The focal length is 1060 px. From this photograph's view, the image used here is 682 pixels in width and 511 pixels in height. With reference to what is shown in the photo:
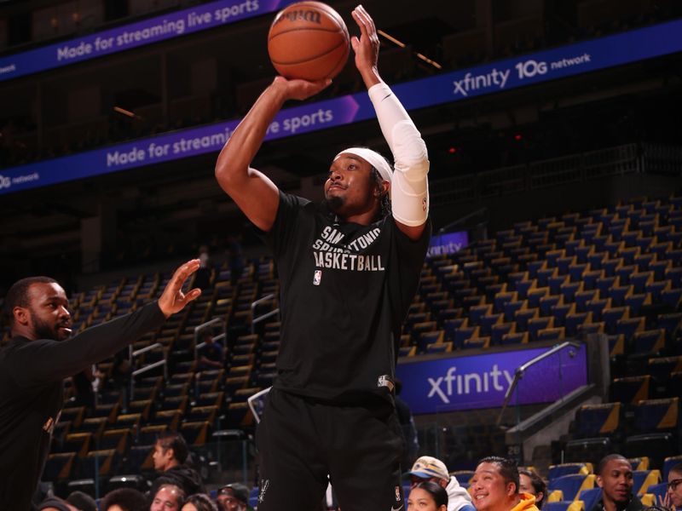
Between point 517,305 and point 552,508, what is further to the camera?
point 517,305

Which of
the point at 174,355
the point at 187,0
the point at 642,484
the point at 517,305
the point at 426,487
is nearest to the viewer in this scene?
the point at 426,487

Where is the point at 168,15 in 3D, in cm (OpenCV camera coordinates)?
(-370, -515, 2269)

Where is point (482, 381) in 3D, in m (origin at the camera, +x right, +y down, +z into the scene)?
(1.67, 1.49, 12.45)

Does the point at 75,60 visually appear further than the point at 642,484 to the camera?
Yes

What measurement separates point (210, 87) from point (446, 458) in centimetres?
1789

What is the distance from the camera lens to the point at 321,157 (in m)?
23.9

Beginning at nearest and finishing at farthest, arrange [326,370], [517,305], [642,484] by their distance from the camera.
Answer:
[326,370], [642,484], [517,305]

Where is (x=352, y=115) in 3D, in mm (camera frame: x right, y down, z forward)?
(219, -2666, 20109)

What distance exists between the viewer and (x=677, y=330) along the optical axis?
12.4m

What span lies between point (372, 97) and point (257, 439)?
1159mm

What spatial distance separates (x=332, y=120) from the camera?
66.7ft

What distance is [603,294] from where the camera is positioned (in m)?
14.3

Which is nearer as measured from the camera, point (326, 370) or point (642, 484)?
point (326, 370)

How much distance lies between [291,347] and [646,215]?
47.3 ft

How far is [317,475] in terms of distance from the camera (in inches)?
122

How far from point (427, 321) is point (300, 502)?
1312 centimetres

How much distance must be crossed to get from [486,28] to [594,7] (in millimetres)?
2338

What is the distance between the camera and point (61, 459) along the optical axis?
39.7ft

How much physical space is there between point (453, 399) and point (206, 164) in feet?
38.3

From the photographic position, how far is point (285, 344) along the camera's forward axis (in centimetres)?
321

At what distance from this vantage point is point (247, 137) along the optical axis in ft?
10.7

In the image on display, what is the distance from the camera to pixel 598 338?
1188 cm
